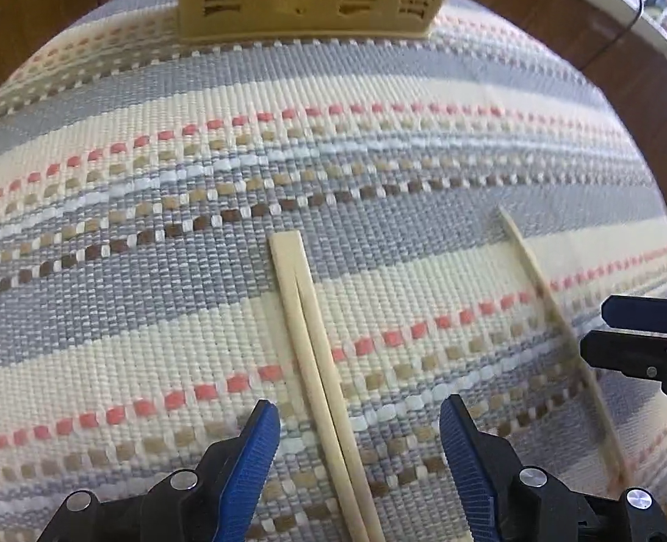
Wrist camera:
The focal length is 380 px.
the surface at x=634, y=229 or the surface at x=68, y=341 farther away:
The surface at x=634, y=229
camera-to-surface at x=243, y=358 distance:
5.4 in
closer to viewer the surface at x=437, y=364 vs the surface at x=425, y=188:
The surface at x=437, y=364
